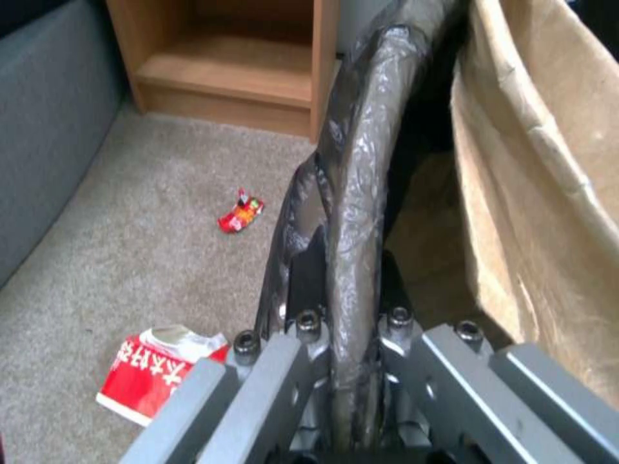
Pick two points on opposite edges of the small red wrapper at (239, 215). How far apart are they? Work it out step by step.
Real span ≈ 7.2 cm
Edge pixels: (227, 232), (253, 197)
Apparent span = √((253 - 227)² + (232 - 197)²) = 44 px
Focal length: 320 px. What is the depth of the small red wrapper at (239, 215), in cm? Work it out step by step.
Depth = focal length × real span / apparent span = 320 × 7.2 / 44 = 52.4 cm
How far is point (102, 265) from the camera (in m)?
0.462
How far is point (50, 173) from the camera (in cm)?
48.1
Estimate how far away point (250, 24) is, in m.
0.825
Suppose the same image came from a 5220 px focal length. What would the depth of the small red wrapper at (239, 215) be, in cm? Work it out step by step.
Depth = focal length × real span / apparent span = 5220 × 7.2 / 44 = 854.2 cm
